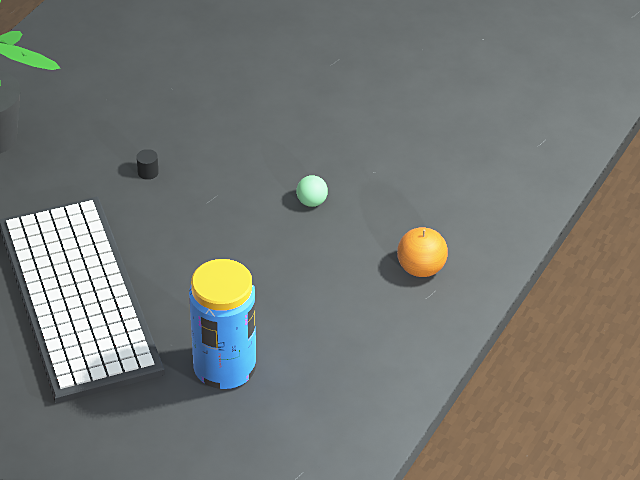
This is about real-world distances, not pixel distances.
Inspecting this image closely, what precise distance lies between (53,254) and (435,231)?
1.538ft

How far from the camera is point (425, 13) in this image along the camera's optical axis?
2457 millimetres

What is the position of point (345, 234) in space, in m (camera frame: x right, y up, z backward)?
(0.032, 0.007, -2.150)

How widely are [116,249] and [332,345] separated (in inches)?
11.83

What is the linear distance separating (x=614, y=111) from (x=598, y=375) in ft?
2.962

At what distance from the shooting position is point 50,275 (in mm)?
2071

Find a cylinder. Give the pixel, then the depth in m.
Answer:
(147, 164), 2.193 m

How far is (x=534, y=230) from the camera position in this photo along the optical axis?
216.0 cm

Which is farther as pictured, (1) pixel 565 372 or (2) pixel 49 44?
(1) pixel 565 372

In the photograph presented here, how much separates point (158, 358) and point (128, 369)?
0.039m

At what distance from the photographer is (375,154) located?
88.66 inches

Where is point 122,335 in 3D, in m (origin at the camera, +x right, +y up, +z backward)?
(-0.232, -0.112, -2.007)

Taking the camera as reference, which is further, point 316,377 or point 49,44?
point 49,44

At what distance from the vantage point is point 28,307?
203.8 cm

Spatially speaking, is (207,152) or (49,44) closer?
(207,152)

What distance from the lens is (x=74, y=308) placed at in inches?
80.24

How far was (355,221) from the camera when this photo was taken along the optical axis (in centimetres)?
216.6

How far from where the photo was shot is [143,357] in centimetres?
198.4
